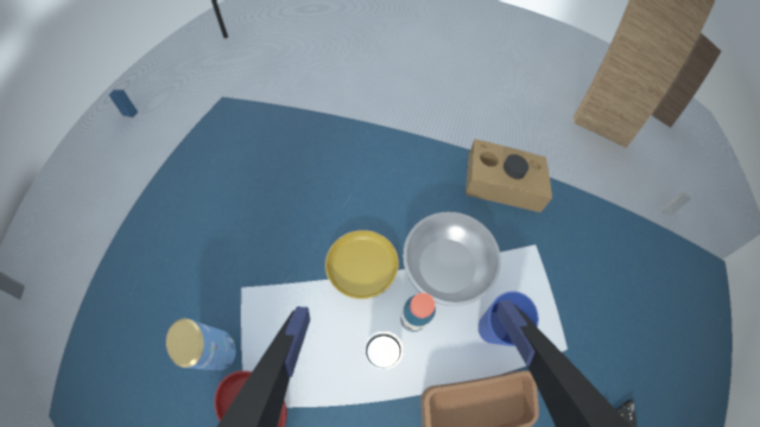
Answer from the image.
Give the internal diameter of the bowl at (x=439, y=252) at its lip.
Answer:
6.0 inches.
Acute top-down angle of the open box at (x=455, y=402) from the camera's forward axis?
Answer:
88 degrees.
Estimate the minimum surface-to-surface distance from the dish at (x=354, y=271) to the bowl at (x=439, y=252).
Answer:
0.5 inches.
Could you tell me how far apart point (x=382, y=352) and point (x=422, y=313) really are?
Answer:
5.1 inches.
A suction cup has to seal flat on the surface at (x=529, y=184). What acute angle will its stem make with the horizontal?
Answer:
89 degrees.
